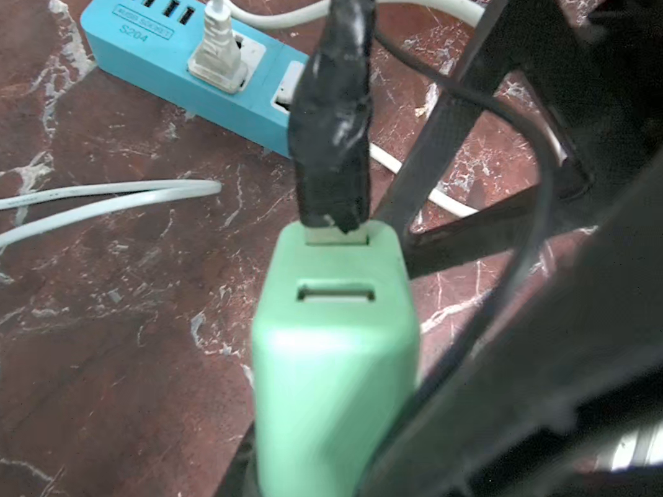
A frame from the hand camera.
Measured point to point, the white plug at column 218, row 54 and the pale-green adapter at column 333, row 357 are 187 mm apart.
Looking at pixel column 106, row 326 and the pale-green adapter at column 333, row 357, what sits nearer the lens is the pale-green adapter at column 333, row 357.
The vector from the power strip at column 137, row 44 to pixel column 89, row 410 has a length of 175 mm.
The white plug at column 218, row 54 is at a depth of 202 mm.
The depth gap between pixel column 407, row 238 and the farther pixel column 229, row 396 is 96 mm.
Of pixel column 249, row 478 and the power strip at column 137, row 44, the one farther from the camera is the power strip at column 137, row 44.
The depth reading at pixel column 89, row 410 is 203 mm.
